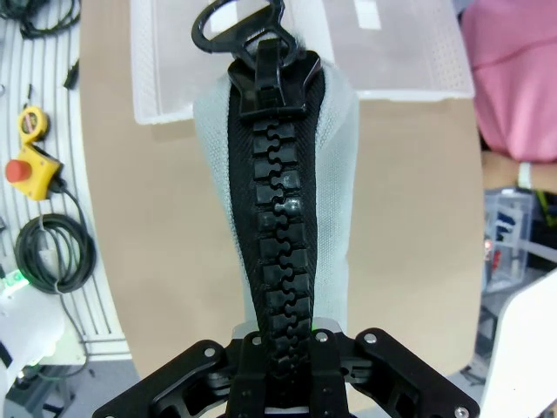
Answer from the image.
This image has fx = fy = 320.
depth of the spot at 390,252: 442 millimeters.
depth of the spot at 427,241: 451 millimeters.
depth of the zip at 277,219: 91 millimeters.
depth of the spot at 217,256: 401 millimeters.
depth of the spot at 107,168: 363 millimeters.
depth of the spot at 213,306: 409 millimeters.
